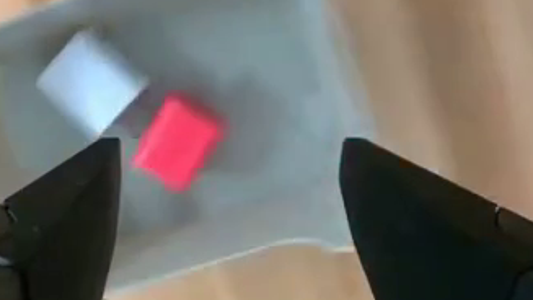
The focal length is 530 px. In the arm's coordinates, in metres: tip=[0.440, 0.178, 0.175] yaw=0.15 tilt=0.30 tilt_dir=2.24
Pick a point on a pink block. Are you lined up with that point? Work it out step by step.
Pink block: at (176, 139)
Going straight down, the gripper lands at: (265, 81)
Error right in the picture ≈ -0.046 m
Error up in the picture ≈ -0.029 m
Picture right, in the arm's axes = (cos(yaw), sin(yaw)) = (cos(0.15), sin(0.15)) = (0.989, 0.149)
Picture up, in the arm's axes = (-sin(yaw), cos(yaw)) = (-0.149, 0.989)
Move = error right × picture right + error up × picture up = -0.046 × (0.989, 0.149) + (-0.029) × (-0.149, 0.989) = (-0.041, -0.036) m
New position = tip + move = (0.440, 0.178) + (-0.041, -0.036) = (0.399, 0.142) m
Distance to move = √((-0.041)² + (-0.036)²) = 0.055 m
Lined up (within 0.02 m)? 0.055 ≥ 0.02, so no
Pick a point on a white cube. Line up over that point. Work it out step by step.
White cube: at (90, 82)
Going straight down, the gripper lands at: (265, 81)
Error right in the picture ≈ -0.089 m
Error up in the picture ≈ 0.001 m
Picture right, in the arm's axes = (cos(yaw), sin(yaw)) = (cos(0.15), sin(0.15)) = (0.989, 0.149)
Picture up, in the arm's axes = (-sin(yaw), cos(yaw)) = (-0.149, 0.989)
Move = error right × picture right + error up × picture up = -0.089 × (0.989, 0.149) + 0.001 × (-0.149, 0.989) = (-0.088, -0.012) m
New position = tip + move = (0.440, 0.178) + (-0.088, -0.012) = (0.352, 0.166) m
Distance to move = √((-0.088)² + (-0.012)²) = 0.089 m
Already lined up (within 0.02 m)? 0.089 ≥ 0.02, so no
